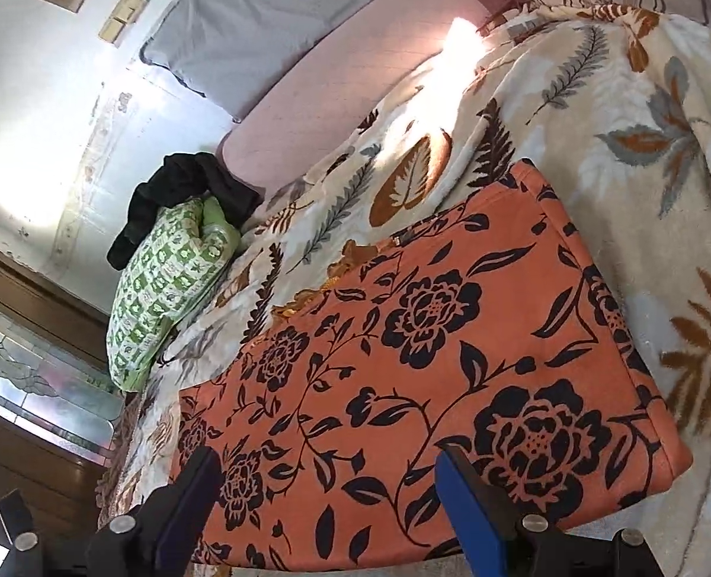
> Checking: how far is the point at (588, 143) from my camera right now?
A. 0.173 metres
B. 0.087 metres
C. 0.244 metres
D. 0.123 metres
C
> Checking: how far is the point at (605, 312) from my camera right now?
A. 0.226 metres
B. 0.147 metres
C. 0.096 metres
B
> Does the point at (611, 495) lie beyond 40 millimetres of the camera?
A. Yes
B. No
A
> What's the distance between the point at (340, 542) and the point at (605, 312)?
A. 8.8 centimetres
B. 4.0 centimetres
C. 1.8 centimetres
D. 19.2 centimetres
D
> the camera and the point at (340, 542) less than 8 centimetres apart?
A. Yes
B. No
B
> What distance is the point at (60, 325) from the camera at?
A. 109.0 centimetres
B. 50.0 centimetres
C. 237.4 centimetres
A
